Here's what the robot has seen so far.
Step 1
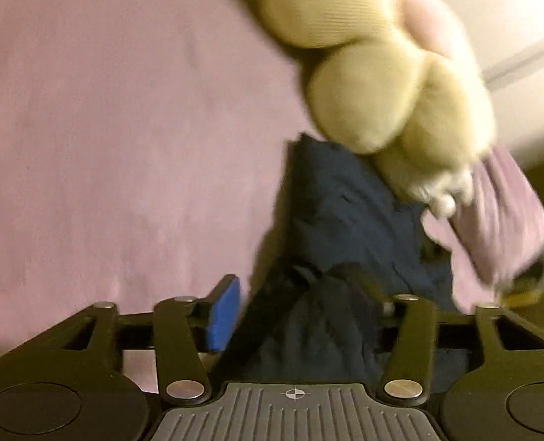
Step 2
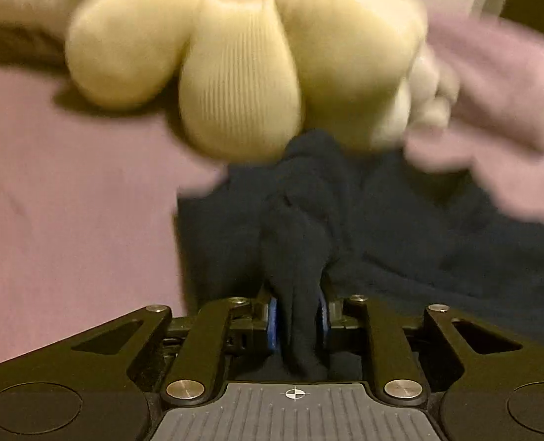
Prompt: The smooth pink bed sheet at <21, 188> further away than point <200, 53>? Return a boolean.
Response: false

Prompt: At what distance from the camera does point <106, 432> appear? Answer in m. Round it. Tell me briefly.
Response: It's about 0.05 meters away.

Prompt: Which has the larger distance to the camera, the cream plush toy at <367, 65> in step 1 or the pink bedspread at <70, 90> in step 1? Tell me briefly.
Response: The cream plush toy is deeper.

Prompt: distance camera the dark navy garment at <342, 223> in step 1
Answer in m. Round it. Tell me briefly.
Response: The camera is 0.37 meters from the dark navy garment at <342, 223> in step 1.

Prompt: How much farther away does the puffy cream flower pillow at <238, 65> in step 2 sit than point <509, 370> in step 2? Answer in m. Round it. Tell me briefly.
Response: 0.31 meters behind.

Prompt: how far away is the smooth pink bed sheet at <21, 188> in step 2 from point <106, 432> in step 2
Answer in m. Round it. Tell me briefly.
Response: approx 0.34 meters

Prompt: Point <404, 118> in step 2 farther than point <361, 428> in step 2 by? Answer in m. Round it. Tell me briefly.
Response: Depth difference is 0.39 meters.

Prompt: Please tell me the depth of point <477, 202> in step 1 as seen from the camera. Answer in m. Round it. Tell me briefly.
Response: 0.79 meters or so.

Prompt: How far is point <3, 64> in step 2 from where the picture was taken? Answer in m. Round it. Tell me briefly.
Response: Approximately 0.46 meters.

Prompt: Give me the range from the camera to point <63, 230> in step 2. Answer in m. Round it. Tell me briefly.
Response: Point <63, 230> in step 2 sits about 0.29 meters away.

